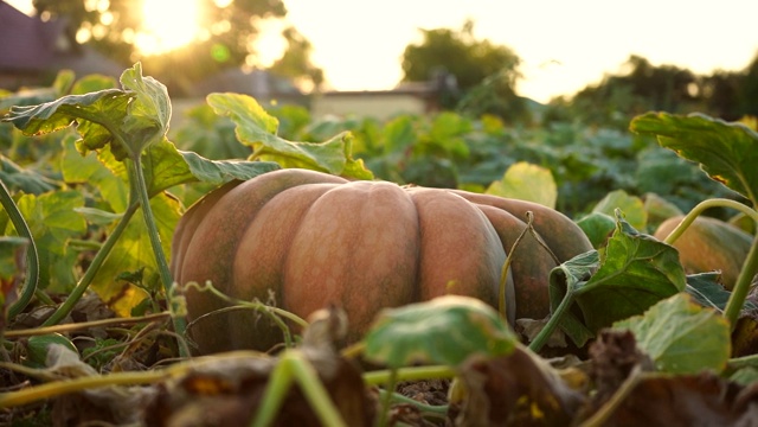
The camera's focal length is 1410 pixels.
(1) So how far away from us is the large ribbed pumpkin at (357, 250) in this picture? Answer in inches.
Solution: It's about 50.0 inches away.
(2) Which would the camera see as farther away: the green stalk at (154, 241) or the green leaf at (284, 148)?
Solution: The green leaf is the farther one.
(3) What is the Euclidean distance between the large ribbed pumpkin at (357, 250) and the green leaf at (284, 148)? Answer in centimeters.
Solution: They're about 30.7 centimeters apart.
